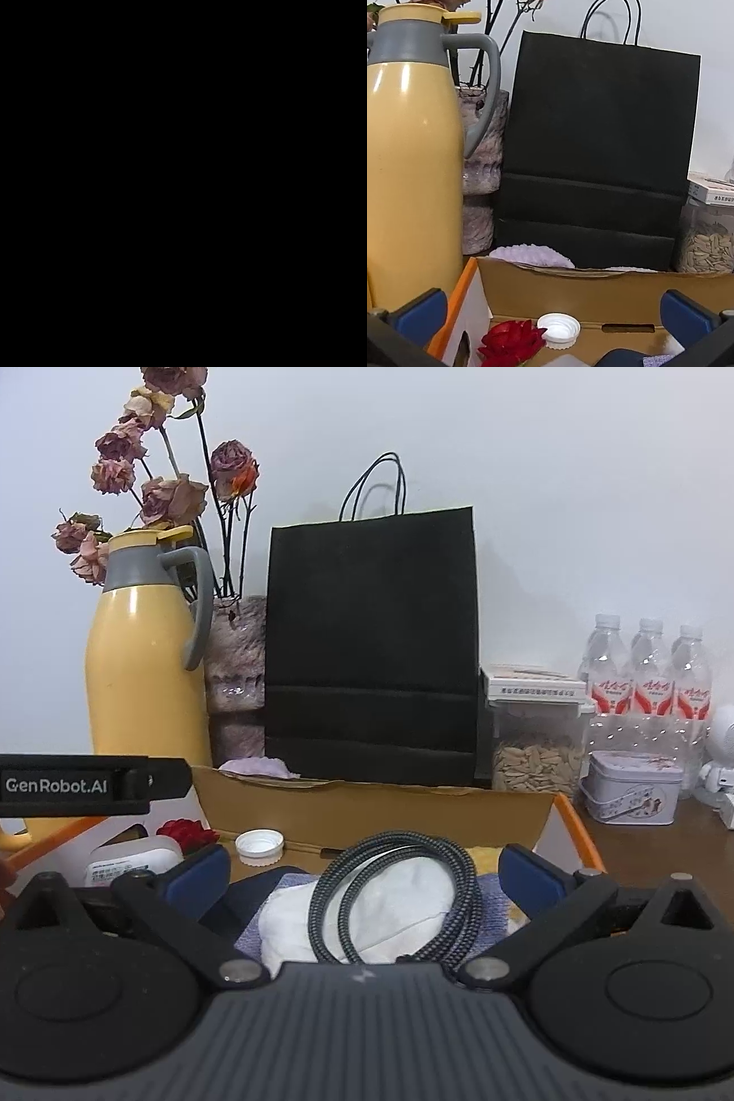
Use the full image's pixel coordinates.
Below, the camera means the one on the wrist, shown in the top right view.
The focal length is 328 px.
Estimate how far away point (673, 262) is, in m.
0.485
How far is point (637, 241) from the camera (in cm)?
44.8
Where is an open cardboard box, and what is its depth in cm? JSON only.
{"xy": [616, 287], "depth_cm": 31.1}
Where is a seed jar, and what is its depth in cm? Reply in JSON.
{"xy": [713, 236], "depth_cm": 44.3}
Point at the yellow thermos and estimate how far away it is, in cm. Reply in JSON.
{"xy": [400, 169], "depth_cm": 26.7}
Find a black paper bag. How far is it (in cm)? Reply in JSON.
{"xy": [598, 156], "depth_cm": 42.8}
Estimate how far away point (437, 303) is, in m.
0.126
